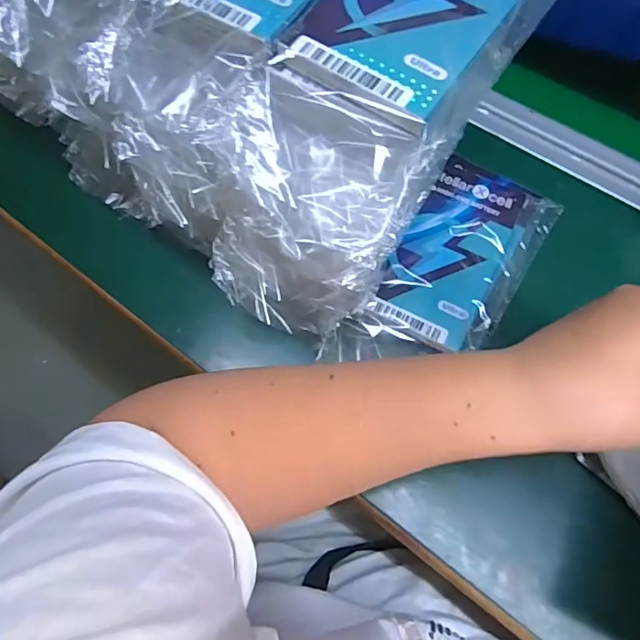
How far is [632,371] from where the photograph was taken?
23.2 cm

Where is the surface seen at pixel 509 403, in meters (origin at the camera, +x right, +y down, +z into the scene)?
(0.083, 0.035, 0.236)

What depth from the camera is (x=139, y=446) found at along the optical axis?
0.231 meters

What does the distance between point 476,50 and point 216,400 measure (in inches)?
7.95

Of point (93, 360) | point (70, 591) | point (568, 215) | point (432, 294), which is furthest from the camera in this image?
point (93, 360)

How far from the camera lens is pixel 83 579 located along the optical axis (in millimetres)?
166

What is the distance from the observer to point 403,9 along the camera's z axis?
22.9cm

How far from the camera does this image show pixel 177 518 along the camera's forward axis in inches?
8.16

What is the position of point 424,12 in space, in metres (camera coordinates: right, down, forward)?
(0.048, -0.143, 0.229)

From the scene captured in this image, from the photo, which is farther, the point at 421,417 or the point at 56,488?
the point at 421,417

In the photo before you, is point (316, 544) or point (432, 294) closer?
point (432, 294)

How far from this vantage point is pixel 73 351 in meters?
1.111

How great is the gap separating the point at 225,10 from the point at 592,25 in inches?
14.57

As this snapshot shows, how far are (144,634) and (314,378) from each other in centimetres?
12.8

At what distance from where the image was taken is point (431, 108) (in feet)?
0.700

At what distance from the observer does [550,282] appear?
0.391m

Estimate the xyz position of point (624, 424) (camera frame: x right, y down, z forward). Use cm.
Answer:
(13.2, 4.4, 23.6)

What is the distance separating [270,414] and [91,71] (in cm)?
20.6

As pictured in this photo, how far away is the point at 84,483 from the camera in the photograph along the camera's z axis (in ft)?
0.703

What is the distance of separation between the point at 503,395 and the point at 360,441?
0.066m

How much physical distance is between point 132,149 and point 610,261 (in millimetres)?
356

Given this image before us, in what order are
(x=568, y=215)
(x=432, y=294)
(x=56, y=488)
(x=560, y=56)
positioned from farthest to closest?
(x=560, y=56), (x=568, y=215), (x=432, y=294), (x=56, y=488)

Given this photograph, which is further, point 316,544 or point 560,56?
point 560,56
